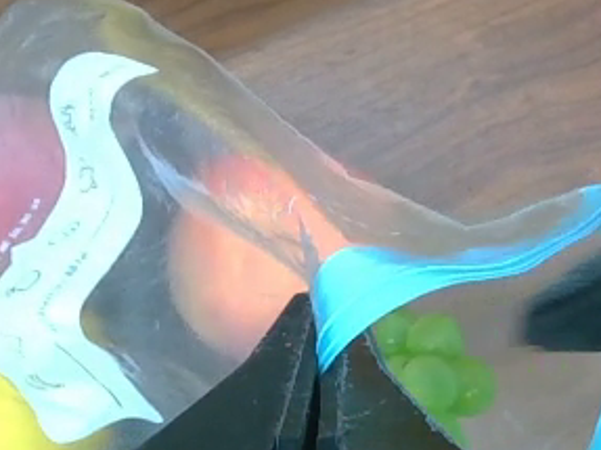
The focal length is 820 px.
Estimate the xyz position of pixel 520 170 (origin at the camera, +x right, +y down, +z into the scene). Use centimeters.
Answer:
(12.8, -3.2, 46.4)

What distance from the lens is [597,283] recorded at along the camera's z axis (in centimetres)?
15.8

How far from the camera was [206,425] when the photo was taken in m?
0.091

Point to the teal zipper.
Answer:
[470,266]

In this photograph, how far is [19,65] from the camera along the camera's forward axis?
42.2cm

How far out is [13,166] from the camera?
400 millimetres

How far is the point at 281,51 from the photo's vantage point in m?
0.449

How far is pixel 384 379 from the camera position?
4.20 inches

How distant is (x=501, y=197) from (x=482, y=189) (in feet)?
0.040

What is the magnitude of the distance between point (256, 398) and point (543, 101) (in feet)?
1.349

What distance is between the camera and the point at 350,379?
0.348ft

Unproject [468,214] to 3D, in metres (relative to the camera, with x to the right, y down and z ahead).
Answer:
(0.095, -0.006, 0.456)

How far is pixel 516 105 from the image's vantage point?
1.534ft
